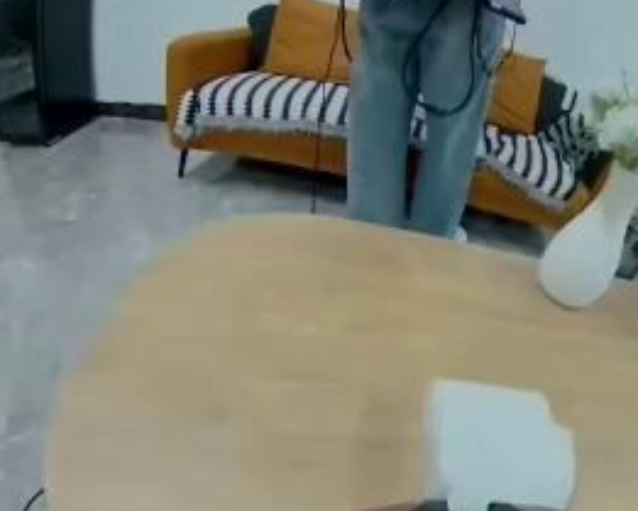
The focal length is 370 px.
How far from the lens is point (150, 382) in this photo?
1.013 ft

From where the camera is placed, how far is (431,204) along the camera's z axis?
1094 millimetres

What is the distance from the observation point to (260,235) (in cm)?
48.8

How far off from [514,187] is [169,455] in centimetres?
126.8

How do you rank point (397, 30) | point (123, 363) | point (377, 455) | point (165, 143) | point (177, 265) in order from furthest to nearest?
point (165, 143), point (397, 30), point (177, 265), point (123, 363), point (377, 455)

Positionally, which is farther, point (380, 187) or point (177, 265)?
point (380, 187)

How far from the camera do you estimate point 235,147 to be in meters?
1.379

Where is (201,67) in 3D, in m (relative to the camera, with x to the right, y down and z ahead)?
(-0.441, -0.662, 1.354)

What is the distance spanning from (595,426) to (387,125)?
0.914 meters

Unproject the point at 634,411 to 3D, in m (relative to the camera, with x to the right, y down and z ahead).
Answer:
(0.332, 0.164, 0.274)

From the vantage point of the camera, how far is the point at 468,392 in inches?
9.61

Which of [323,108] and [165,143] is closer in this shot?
[323,108]

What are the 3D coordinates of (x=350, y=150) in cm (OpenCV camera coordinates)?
(8.3, -30.7, 110.7)

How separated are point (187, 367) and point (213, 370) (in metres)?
0.024

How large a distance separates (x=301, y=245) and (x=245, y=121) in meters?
0.961

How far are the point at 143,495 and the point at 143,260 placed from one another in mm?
1002

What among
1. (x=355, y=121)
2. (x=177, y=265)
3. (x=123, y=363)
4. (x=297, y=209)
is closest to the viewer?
(x=123, y=363)

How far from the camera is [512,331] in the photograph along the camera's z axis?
0.374m

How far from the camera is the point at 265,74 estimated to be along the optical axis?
5.112 feet

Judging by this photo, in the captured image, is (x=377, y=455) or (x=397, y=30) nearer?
(x=377, y=455)

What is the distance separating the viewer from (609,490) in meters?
0.208

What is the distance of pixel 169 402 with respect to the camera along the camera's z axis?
294mm

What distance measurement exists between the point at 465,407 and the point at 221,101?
1.317 meters
